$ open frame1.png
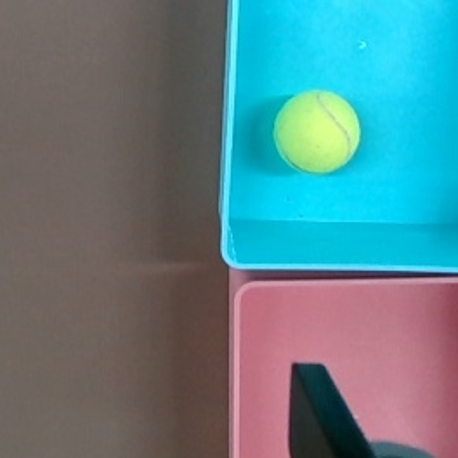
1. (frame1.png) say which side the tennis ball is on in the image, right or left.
Right.
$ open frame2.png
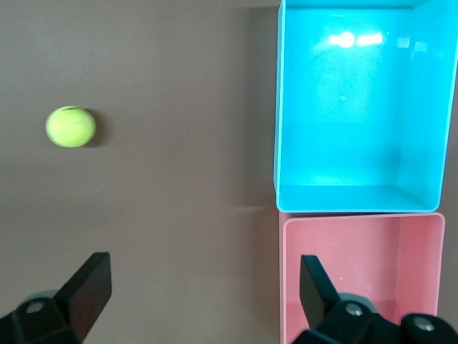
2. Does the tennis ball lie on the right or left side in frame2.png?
Left.
